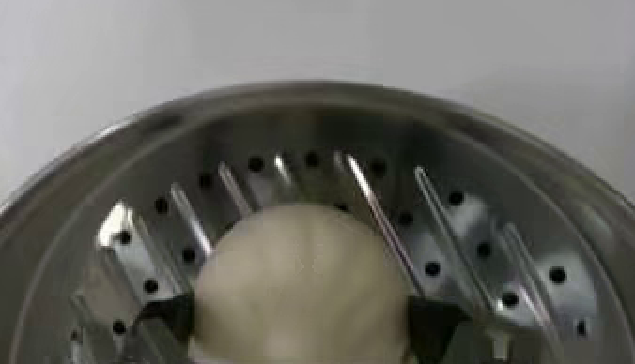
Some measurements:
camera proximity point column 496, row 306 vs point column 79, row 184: point column 79, row 184
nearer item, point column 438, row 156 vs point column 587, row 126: point column 438, row 156
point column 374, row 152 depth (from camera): 259 mm
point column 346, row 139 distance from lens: 257 mm
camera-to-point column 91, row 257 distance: 269 mm
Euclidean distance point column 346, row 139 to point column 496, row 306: 95 mm
